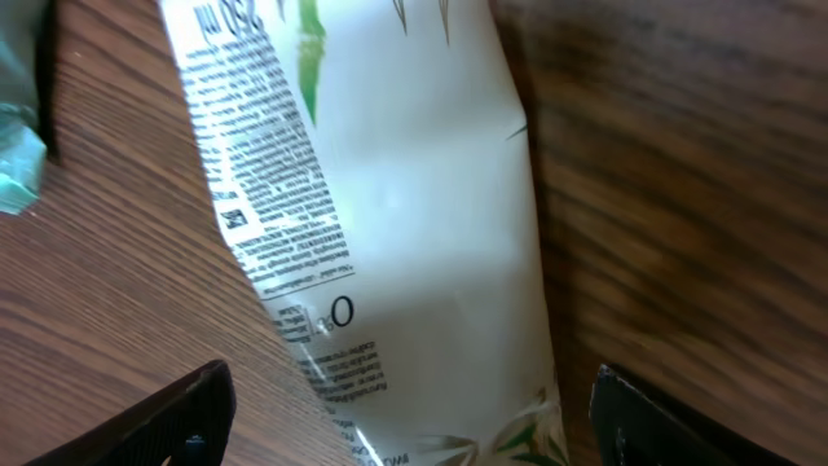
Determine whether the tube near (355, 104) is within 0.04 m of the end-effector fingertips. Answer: nope
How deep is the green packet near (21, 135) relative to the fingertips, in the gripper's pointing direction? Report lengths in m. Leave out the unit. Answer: 0.062
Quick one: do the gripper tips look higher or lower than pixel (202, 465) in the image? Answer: higher
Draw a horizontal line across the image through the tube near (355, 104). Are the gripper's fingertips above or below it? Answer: below
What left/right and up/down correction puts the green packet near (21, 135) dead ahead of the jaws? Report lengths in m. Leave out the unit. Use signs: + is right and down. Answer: -0.126, -0.044
